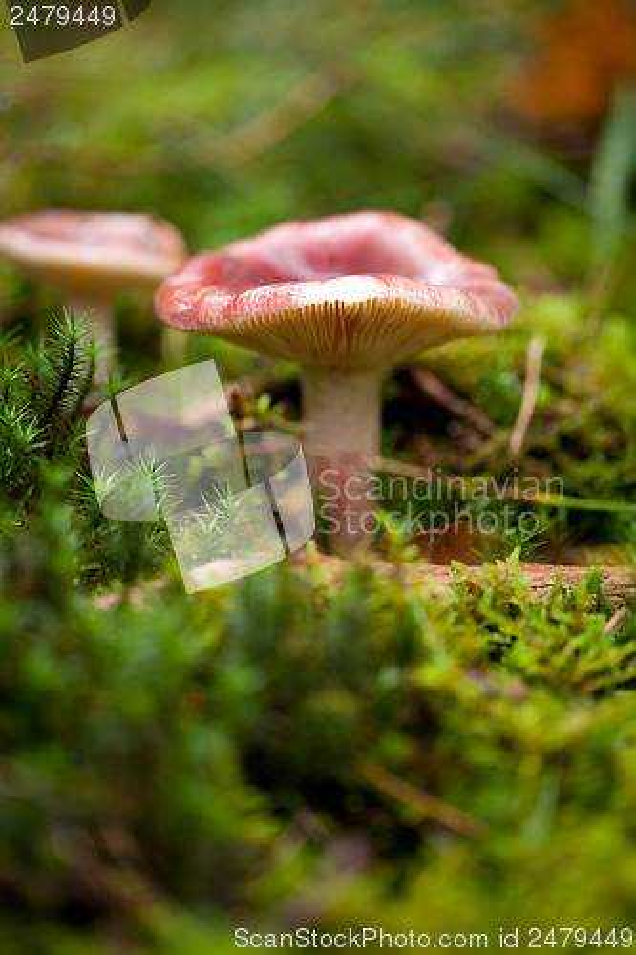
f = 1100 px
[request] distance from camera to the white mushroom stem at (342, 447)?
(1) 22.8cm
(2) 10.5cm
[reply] 1
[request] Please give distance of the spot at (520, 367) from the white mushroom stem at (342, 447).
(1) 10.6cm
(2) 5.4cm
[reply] 2
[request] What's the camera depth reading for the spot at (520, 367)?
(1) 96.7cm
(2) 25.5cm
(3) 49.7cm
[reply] 2
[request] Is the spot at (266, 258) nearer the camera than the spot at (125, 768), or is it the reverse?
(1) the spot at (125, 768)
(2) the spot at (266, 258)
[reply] 1
